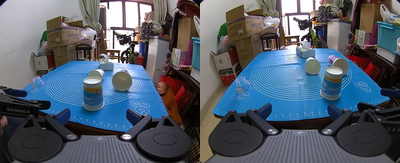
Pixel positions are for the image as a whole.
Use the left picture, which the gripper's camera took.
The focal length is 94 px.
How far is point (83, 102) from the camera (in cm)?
27.7
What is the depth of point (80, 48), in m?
1.002
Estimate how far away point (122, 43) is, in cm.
153.2
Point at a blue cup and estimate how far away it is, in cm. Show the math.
Pixel: (93, 94)
Edge pixels: (93, 76), (93, 111)
Span in the image = 111 - 76 = 35 px
True span ~ 10.1 cm
Depth = focal length * true span / span in the image = 94 * 10.1 / 35 = 27.1 cm
